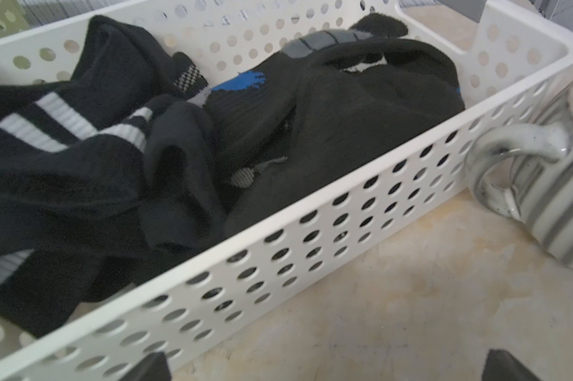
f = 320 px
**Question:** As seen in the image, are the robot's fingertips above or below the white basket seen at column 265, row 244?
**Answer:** below

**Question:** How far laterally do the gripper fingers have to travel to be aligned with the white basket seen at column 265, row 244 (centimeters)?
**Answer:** 2.3 left

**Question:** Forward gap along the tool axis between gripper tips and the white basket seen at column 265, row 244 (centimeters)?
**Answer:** 2.9

